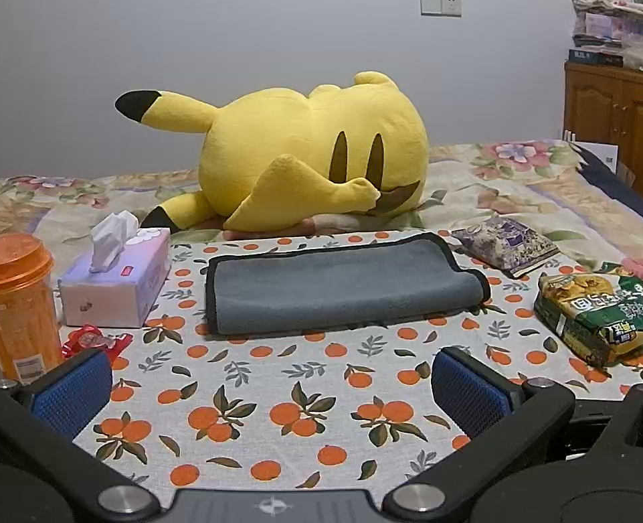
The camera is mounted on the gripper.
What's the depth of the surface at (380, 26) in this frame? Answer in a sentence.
I'd estimate 174.9 centimetres.

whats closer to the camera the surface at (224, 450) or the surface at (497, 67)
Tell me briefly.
Going with the surface at (224, 450).

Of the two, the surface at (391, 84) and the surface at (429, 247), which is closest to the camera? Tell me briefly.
The surface at (429, 247), it seems.

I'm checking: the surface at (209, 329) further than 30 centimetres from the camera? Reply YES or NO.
YES

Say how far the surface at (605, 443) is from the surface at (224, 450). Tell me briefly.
32.3 centimetres or so.

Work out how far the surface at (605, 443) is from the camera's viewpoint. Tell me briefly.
7.2 centimetres from the camera.

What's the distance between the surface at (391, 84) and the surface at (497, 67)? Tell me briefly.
About 125.9 centimetres.

